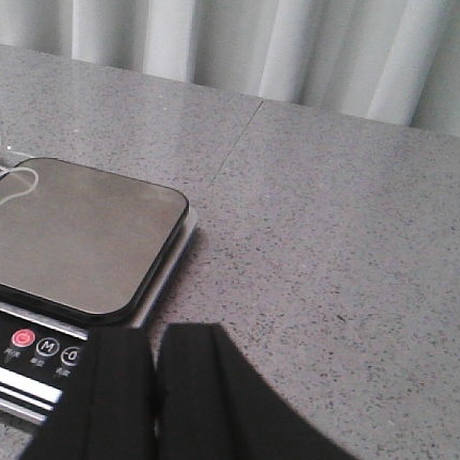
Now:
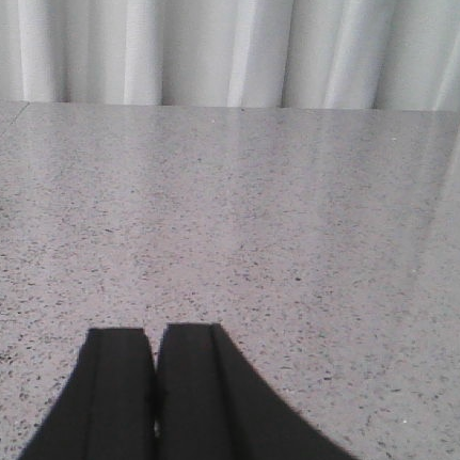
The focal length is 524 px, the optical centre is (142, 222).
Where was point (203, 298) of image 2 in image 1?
[441, 453]
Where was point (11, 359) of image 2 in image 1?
out of view
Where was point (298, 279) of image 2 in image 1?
out of view
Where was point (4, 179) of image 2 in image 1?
[236, 213]
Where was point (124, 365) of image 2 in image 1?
on the gripper
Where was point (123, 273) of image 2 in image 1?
[353, 387]
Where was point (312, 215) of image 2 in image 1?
out of view
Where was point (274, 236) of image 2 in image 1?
out of view
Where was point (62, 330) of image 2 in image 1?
hidden
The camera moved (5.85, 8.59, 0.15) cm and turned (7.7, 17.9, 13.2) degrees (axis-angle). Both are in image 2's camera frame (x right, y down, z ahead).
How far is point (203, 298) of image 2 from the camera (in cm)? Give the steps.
Same point in image 1: (441, 453)
Lens distortion: small
Without the rotation = (441, 453) rotated by (-7.7, -17.9, -13.2) degrees = (310, 452)
Parallax in y = 452 - 298 = 154 px
Pixels from centre = 452 - 222 = 230 px
Depth = (focal length · move down - pixels from centre · move ahead) / parallax = (524 · 8.59 - 230 · 0.15) / 154 = (4501.16 - 34.5) / 154 = 4466.66 / 154 = 29.0 cm
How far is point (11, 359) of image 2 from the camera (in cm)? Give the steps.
Same point in image 1: out of view, so can't triangulate
Depth by eye ≈ 24.4 cm
